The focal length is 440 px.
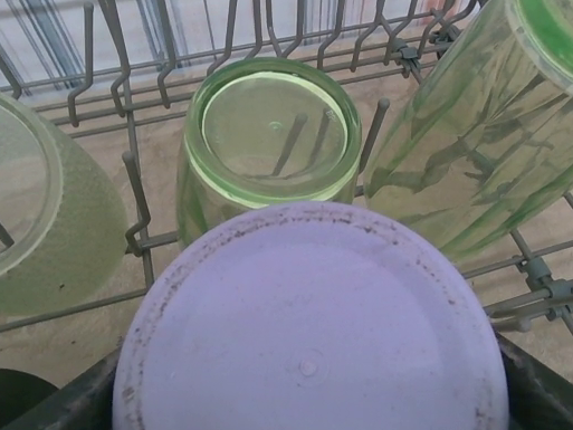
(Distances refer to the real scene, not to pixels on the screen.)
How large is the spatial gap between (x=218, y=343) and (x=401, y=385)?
1.17 inches

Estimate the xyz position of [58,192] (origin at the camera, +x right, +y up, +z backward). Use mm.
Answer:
(-62, 6, -121)

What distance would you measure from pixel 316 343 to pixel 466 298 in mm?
27

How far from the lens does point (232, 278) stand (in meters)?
0.076

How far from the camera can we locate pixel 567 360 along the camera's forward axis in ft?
0.774

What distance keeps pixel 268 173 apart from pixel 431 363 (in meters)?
0.091

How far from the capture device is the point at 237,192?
0.141 meters

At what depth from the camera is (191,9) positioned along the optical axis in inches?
13.77

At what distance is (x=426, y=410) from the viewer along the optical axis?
6.7cm

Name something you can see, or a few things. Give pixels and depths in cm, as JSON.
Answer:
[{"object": "yellow-green cup", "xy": [270, 141], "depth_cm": 15.3}, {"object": "pale lavender cup", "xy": [309, 350], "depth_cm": 7.0}]

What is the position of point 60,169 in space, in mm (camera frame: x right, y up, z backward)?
(-62, 13, -122)

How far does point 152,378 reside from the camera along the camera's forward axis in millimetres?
69

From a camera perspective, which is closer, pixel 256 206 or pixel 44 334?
pixel 256 206

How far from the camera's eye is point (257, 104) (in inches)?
6.23

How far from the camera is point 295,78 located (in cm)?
16.3

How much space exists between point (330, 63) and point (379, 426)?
33.3 centimetres

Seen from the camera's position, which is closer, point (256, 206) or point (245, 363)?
point (245, 363)

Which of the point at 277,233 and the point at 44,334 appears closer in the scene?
the point at 277,233
